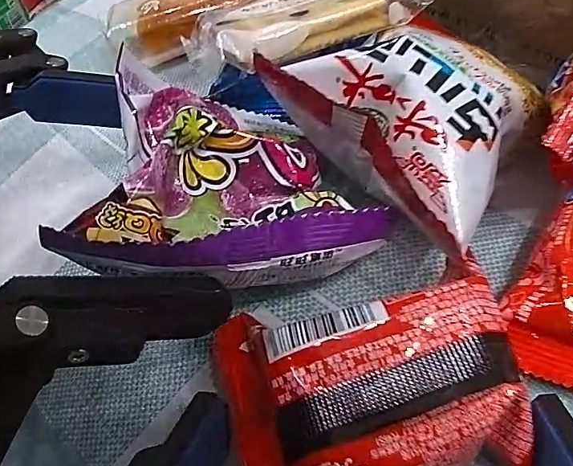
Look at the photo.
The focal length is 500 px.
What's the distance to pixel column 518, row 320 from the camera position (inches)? Approx. 4.6 in.
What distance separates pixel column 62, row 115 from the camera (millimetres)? Approx. 155 mm.
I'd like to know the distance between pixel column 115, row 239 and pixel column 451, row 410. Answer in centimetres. Approx. 8.5 cm.
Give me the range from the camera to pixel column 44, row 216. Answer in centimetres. Approx. 19.3 cm.
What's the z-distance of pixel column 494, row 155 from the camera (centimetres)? Approx. 12.9 cm.
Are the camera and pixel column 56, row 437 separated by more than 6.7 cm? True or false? True.
